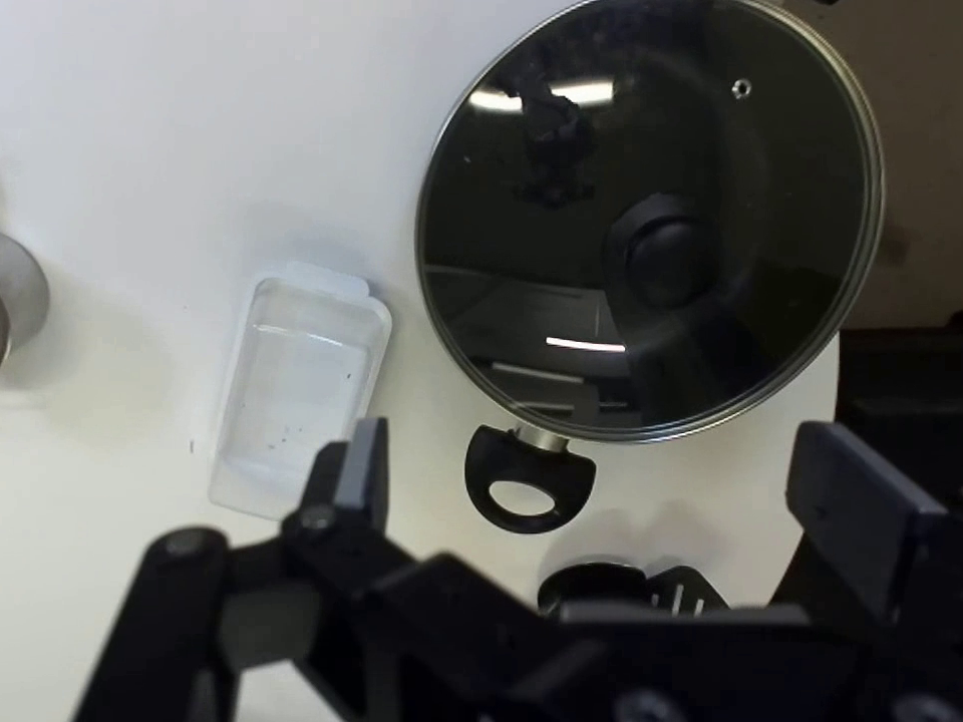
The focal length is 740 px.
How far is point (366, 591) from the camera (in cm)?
9.7
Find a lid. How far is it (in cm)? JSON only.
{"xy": [528, 252], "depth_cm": 49.7}
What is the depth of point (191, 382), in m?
0.545
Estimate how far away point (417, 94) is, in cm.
47.4
